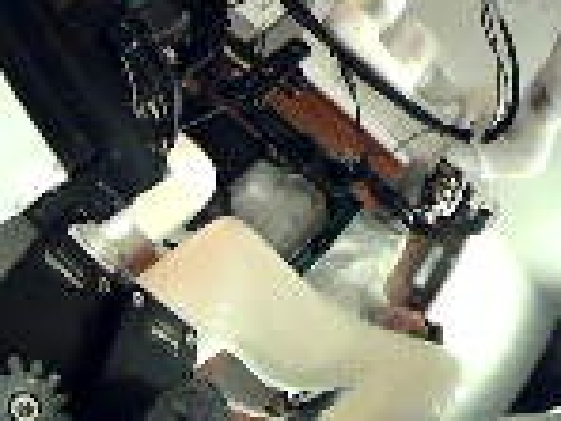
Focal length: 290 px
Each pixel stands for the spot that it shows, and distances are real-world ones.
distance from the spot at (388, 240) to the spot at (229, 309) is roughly 0.725 metres
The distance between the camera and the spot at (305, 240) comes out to 0.856 metres.
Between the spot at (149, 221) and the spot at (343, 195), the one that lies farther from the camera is the spot at (343, 195).
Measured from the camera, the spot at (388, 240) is 0.891 metres away.
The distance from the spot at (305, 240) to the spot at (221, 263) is 0.612 metres.
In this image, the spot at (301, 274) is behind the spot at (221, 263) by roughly 0.528 metres.
